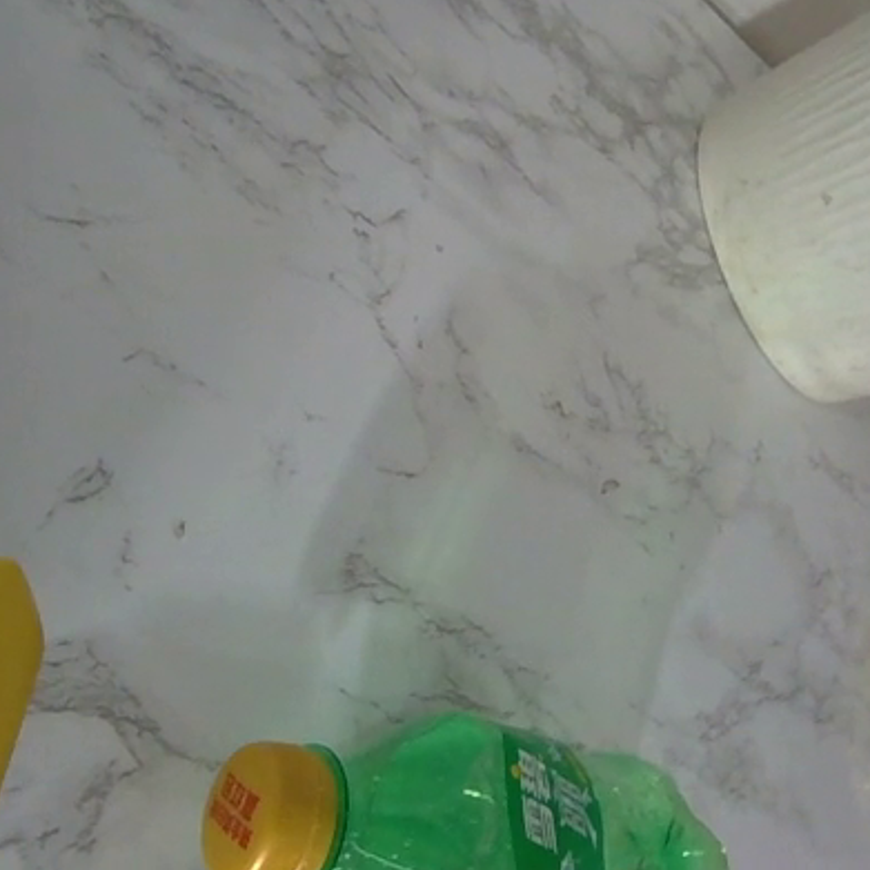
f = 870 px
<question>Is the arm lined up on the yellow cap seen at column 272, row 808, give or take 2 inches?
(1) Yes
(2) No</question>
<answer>2</answer>
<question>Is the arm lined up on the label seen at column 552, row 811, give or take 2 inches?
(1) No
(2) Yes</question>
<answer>1</answer>
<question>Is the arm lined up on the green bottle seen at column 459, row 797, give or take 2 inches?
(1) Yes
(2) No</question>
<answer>2</answer>
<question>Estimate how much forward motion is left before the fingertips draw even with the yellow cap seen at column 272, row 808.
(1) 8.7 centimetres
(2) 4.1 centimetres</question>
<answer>2</answer>
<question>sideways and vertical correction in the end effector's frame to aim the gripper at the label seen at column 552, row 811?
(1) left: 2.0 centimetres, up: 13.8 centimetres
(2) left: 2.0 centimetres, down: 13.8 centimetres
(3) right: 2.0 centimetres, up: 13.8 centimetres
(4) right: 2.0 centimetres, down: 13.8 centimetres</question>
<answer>4</answer>
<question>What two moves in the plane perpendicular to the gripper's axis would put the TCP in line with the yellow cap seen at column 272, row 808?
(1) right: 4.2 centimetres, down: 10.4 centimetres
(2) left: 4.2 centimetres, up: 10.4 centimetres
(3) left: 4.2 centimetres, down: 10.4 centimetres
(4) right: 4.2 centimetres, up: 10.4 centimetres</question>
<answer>3</answer>
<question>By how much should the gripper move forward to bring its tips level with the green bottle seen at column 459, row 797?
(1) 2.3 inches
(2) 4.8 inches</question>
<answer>1</answer>
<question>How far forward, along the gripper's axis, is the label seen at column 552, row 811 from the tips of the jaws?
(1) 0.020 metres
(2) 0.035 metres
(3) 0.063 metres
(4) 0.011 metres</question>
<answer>3</answer>
